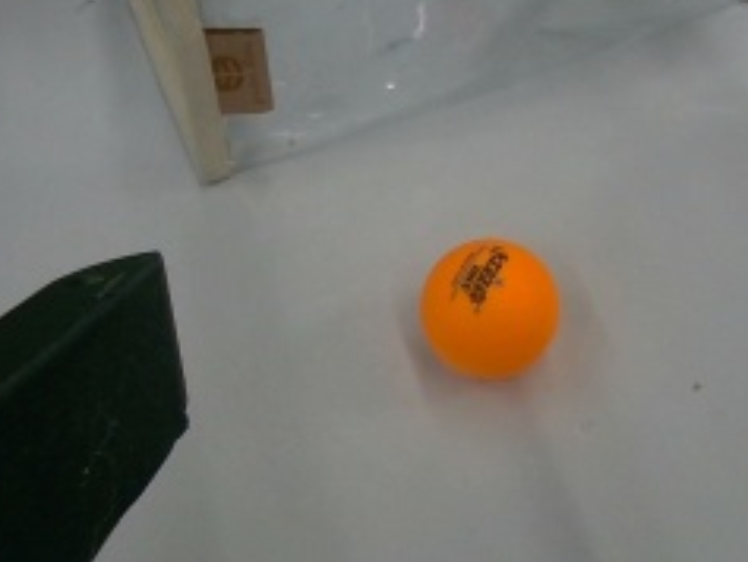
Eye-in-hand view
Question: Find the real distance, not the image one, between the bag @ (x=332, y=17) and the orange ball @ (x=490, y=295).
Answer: 6.8 in.

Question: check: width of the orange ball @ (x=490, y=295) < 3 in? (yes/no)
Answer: Yes.

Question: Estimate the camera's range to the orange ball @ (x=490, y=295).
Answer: 7.2 in.

